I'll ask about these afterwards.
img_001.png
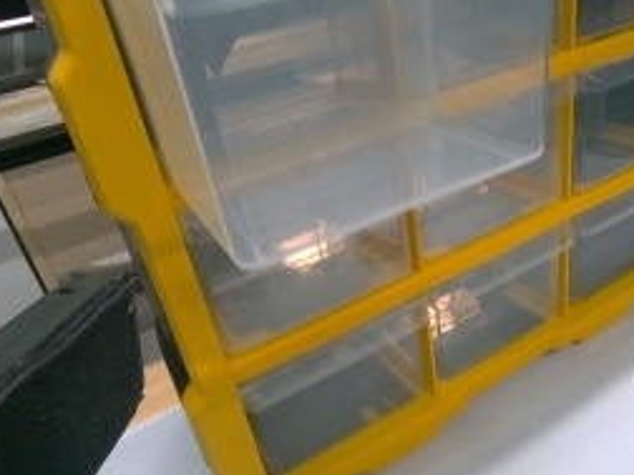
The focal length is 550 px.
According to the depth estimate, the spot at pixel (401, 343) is 32.6cm from the camera.
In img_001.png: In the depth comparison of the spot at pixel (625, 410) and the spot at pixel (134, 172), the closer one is the spot at pixel (134, 172).
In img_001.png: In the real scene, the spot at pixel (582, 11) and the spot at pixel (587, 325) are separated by 21.8cm, point to point.
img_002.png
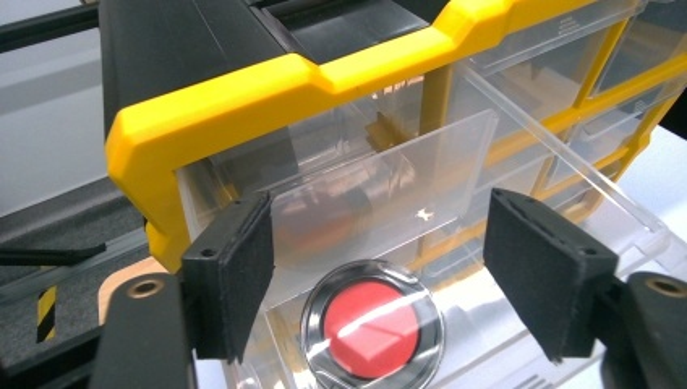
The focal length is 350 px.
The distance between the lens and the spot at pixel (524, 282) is 8.4cm.
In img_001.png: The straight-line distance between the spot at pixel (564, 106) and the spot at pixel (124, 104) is 25.0cm.
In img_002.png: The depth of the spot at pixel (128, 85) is 11.9cm.
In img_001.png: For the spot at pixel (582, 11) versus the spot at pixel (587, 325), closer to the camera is the spot at pixel (582, 11).
